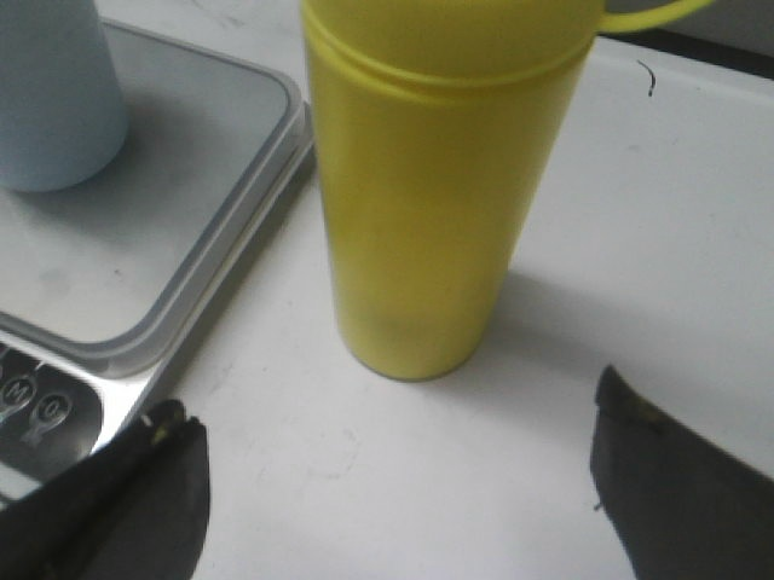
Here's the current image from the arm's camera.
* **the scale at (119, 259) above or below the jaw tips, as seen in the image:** above
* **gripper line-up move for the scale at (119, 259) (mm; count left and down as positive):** (+99, -1)
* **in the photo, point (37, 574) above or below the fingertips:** below
